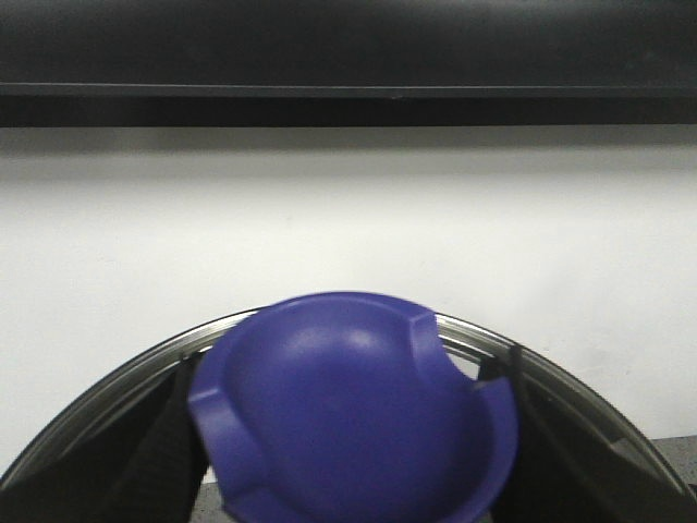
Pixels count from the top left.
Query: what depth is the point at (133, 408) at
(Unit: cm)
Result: 8.6 centimetres
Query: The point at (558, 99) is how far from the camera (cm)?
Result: 31.6 centimetres
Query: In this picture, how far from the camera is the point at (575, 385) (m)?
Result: 0.195 metres
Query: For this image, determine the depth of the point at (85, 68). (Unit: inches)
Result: 11.0 inches
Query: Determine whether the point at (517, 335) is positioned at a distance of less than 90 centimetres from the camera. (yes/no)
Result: Yes
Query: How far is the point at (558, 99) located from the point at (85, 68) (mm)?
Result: 261 millimetres
